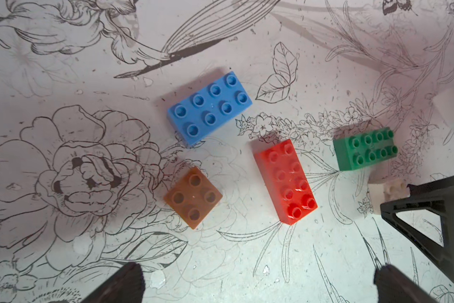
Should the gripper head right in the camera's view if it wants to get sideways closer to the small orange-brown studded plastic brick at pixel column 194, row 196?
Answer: No
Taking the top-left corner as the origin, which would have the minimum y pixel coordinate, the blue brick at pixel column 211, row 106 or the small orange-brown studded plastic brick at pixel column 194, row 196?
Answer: The blue brick
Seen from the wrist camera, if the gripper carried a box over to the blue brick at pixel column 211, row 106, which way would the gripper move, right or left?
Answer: Left
